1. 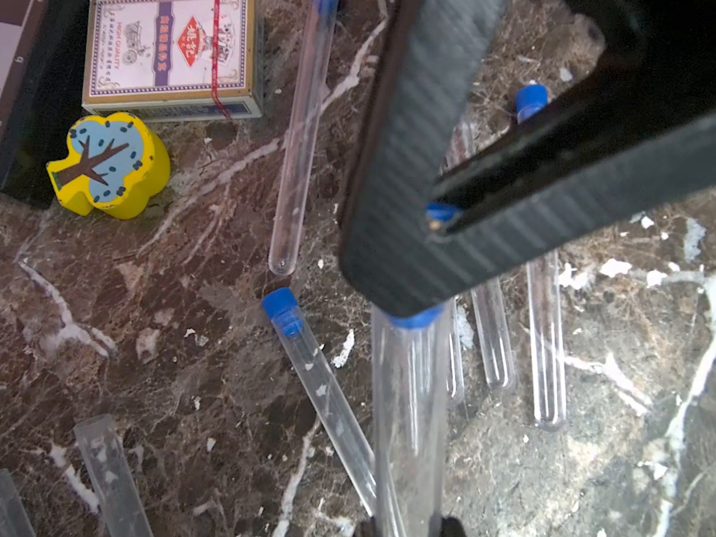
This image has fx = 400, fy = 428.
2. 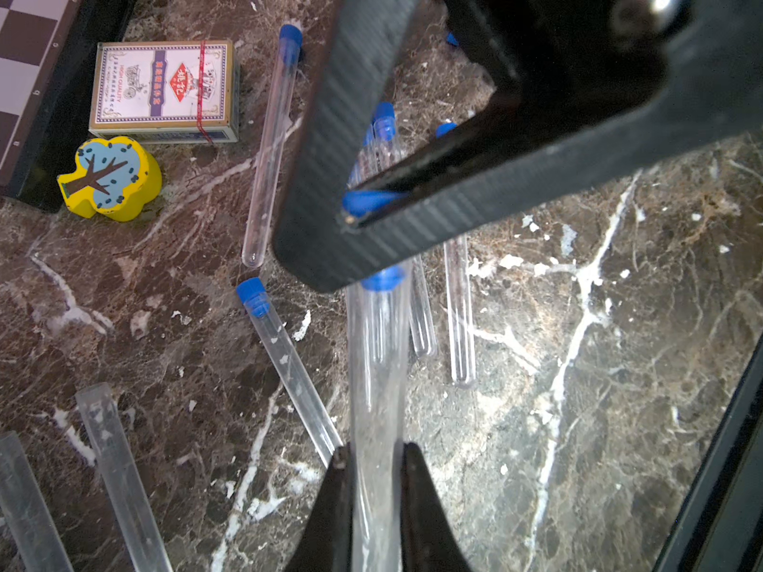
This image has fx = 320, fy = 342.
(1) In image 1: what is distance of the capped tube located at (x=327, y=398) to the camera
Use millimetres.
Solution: It's about 190 mm away.
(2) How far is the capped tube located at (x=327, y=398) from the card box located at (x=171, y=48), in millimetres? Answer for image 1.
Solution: I get 187 mm.
